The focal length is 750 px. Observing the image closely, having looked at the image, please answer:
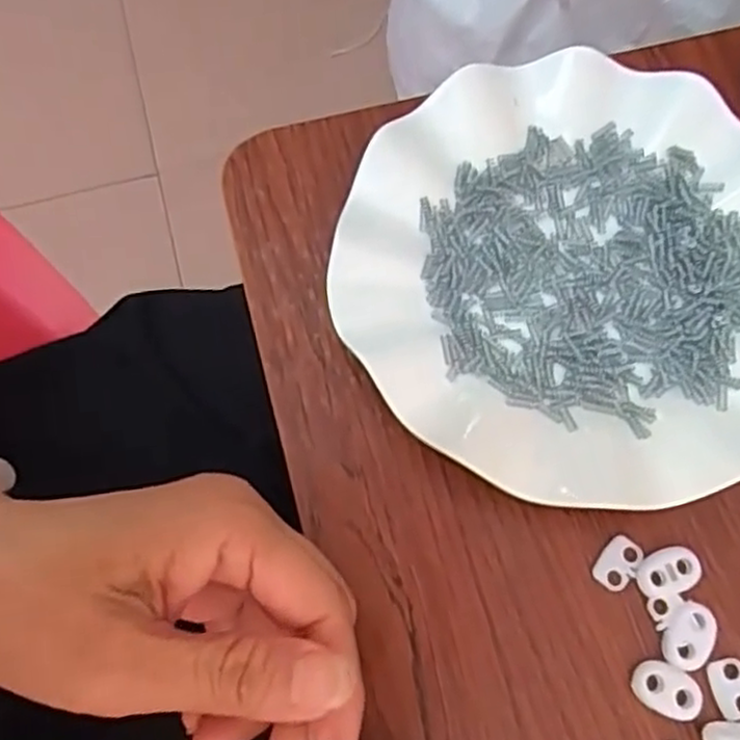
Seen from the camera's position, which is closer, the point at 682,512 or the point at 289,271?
the point at 682,512

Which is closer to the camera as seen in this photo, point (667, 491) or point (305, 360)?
point (667, 491)

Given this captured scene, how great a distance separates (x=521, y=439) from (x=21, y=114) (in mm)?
1842

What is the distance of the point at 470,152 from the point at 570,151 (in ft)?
0.143

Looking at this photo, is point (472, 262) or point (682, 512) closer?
point (682, 512)

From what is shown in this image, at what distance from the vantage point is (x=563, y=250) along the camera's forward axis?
299 mm

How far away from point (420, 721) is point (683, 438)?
0.437 feet

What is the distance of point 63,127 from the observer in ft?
5.913

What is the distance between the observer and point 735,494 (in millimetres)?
269

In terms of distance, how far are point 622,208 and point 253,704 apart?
0.761 ft

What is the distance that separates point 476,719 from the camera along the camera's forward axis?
247 millimetres

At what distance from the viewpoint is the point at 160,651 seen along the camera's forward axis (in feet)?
0.620

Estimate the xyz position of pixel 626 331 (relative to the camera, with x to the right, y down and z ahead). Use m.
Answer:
(0.099, -0.015, 0.284)

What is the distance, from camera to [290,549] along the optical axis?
0.214 m

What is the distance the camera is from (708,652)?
0.802 feet

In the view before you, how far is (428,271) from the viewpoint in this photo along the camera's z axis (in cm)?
29.1

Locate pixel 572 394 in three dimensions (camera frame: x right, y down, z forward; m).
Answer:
(0.075, 0.009, 0.275)

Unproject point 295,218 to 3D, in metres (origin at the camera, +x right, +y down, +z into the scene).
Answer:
(-0.031, -0.063, 0.315)

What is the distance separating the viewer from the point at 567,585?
10.25 inches

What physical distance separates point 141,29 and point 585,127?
1476 mm

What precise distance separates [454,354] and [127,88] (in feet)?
5.440
